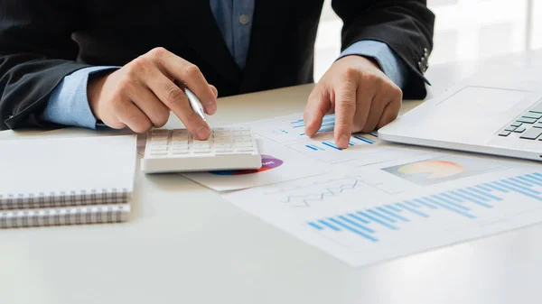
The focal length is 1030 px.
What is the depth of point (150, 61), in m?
1.212
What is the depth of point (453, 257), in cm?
91.3
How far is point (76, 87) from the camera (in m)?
1.296
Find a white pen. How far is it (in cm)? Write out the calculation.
Pixel: (195, 103)
Opposite edges: (185, 87), (205, 121)
Apparent size = sqrt((205 - 185)^2 + (121 - 87)^2) = 39 px
Real size ≈ 4.6 cm
Distance from the camera = focal length * real size / apparent size = 1030 * 4.6 / 39 = 121.5 cm
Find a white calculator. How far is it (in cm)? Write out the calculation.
Pixel: (200, 151)
Opposite edges: (144, 152), (257, 150)
Apparent size = sqrt((257 - 144)^2 + (152 - 150)^2) = 113 px
Real size ≈ 12.3 cm
Distance from the camera = focal length * real size / apparent size = 1030 * 12.3 / 113 = 112.1 cm
